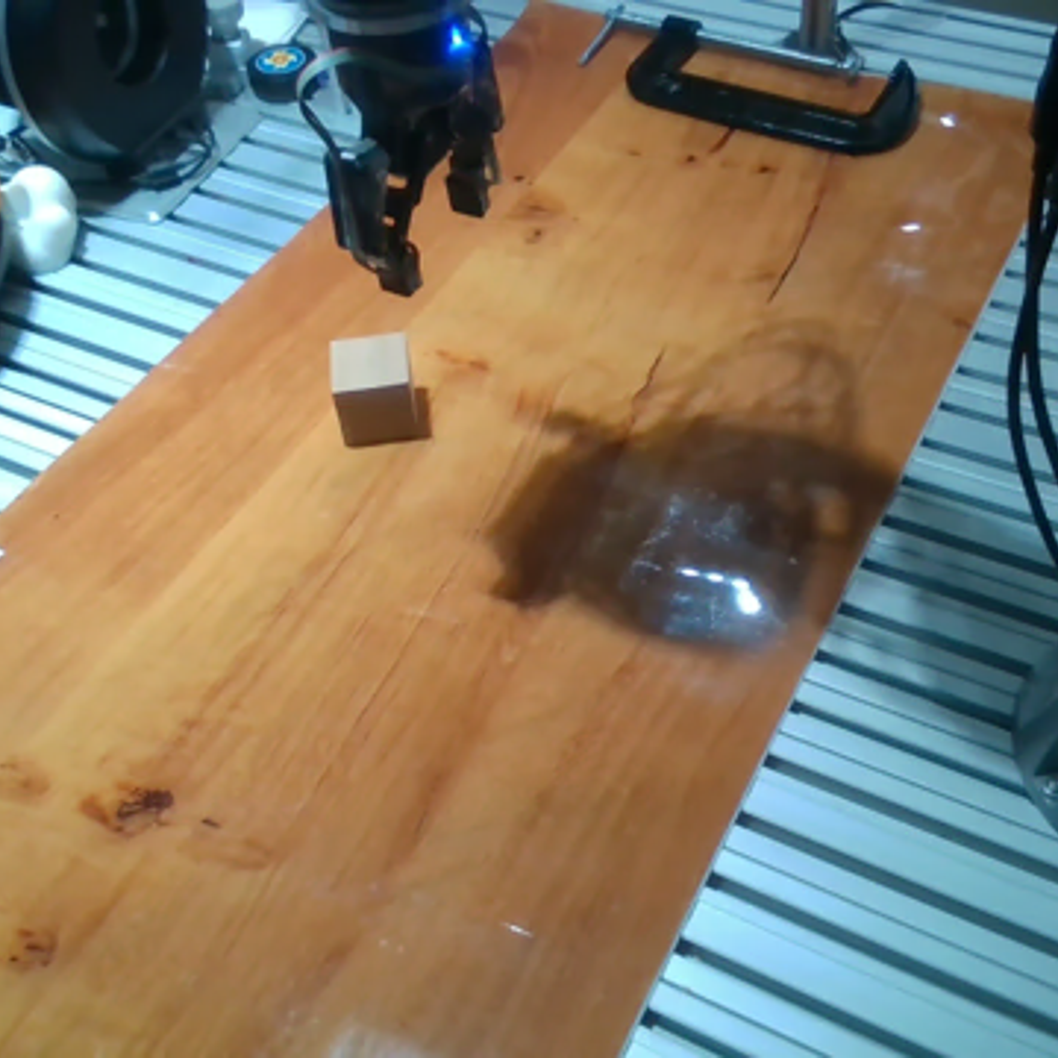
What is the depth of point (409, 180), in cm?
76.6
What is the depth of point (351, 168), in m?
0.731
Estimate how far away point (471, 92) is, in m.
0.822
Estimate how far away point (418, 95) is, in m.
0.727
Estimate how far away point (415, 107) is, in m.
0.731
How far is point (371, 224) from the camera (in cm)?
75.1
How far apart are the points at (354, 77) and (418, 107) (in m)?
0.037
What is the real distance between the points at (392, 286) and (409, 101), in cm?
11.6
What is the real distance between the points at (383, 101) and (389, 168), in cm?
5.1
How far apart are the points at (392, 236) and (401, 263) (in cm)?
2.4
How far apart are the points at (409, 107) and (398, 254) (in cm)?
9.1
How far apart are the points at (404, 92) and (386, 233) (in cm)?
8.5
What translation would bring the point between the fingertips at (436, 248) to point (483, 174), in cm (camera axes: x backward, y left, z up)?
-0.2, -2.9, 4.6
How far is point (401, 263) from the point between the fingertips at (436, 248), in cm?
5.5
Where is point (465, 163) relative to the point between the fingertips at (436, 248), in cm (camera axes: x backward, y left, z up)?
0.2, -1.9, 5.3
